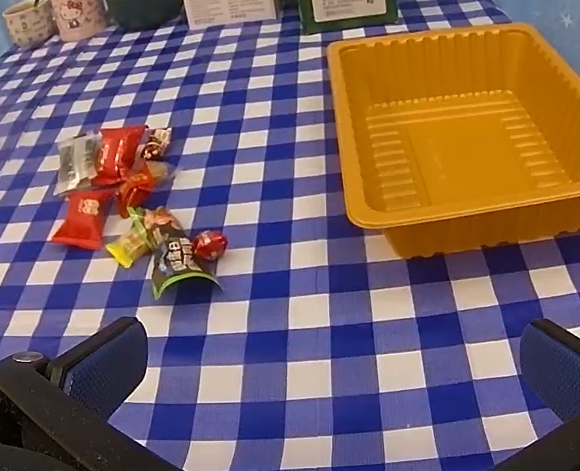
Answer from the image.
Relative to the camera, the point at (457, 273) sits at a depth of 39 centimeters.
In the real scene, the point at (457, 273) and the point at (121, 146) are separated by 33 centimeters, point to point.
Along the camera's viewing axis, the point at (397, 127) is 53 centimeters out.
